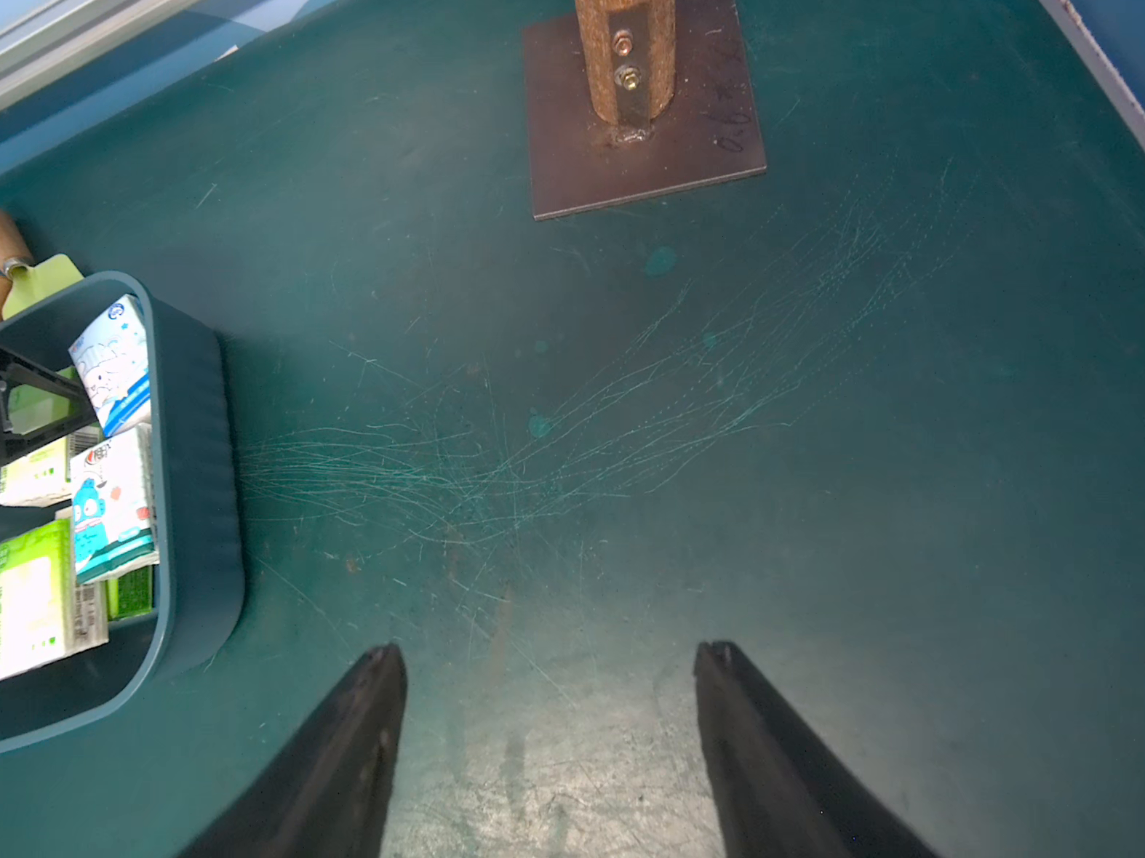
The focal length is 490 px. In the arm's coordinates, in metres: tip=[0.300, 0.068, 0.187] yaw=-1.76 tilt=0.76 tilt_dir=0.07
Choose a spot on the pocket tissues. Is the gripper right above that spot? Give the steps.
Pocket tissues: pixel (117, 505)
Where the gripper would land: (621, 595)
Offset right in the image ~ -0.285 m
Offset up in the image ~ 0.043 m
Image right, in the arm's axes = (cos(yaw), sin(yaw)) = (cos(-1.76), sin(-1.76)) = (-0.188, -0.982)
Image up, in the arm's axes = (-sin(yaw), cos(yaw)) = (0.982, -0.188)
Move = offset right * image right + offset up * image up = -0.285 * (-0.188, -0.982) + 0.043 * (0.982, -0.188) = (0.096, 0.272) m
Goal = tip + move = (0.300, 0.068) + (0.096, 0.272) = (0.396, 0.340) m
Distance to move = sqrt(0.096**2 + 0.272**2) = 0.288 m
Lined up (within 0.02 m)? 0.288 >= 0.02, so no
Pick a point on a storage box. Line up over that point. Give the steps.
Storage box: pixel (203, 473)
Where the gripper would land: (621, 595)
Offset right in the image ~ -0.251 m
Offset up in the image ~ 0.063 m
Image right, in the arm's axes = (cos(yaw), sin(yaw)) = (cos(-1.76), sin(-1.76)) = (-0.188, -0.982)
Image up, in the arm's axes = (-sin(yaw), cos(yaw)) = (0.982, -0.188)
Move = offset right * image right + offset up * image up = -0.251 * (-0.188, -0.982) + 0.063 * (0.982, -0.188) = (0.109, 0.235) m
Goal = tip + move = (0.300, 0.068) + (0.109, 0.235) = (0.409, 0.303) m
Distance to move = sqrt(0.109**2 + 0.235**2) = 0.259 m
Lined up to begin with (within 0.02 m)? 0.259 >= 0.02, so no
